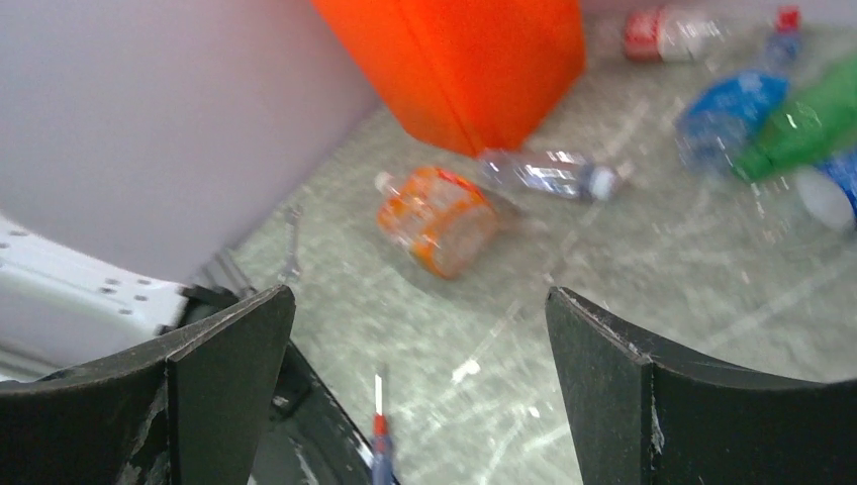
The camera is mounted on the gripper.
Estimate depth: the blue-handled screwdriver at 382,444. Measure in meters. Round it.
0.43
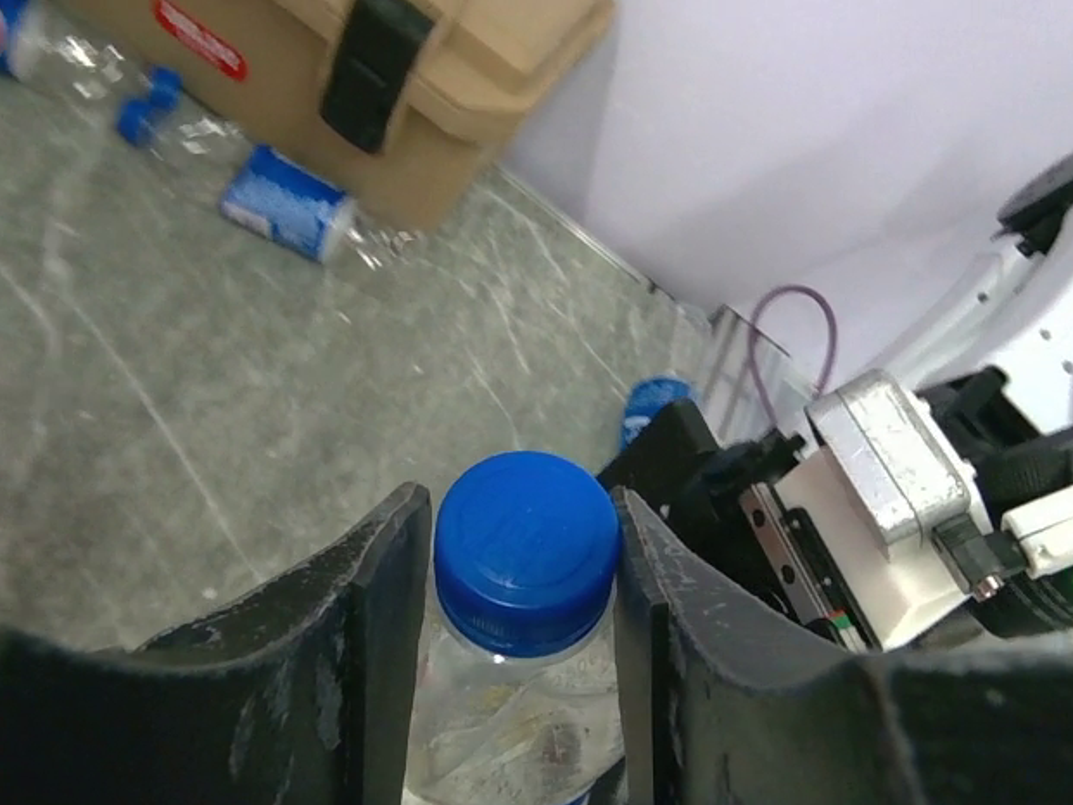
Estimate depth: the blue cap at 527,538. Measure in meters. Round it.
0.12
